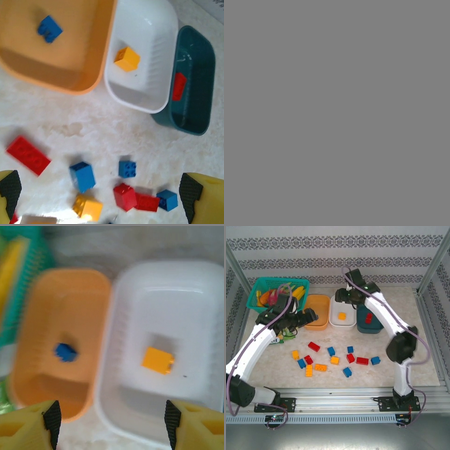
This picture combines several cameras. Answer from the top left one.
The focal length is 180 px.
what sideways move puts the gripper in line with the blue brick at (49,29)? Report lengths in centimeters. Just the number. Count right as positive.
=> -7.9
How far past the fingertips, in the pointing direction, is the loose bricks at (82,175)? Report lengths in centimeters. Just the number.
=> 16.5
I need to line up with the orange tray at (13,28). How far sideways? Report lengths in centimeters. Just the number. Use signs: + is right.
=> -13.7
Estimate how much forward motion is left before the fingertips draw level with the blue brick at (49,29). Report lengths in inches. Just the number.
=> 9.7
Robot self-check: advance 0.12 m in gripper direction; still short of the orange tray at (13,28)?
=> Yes
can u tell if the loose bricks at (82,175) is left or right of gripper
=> left
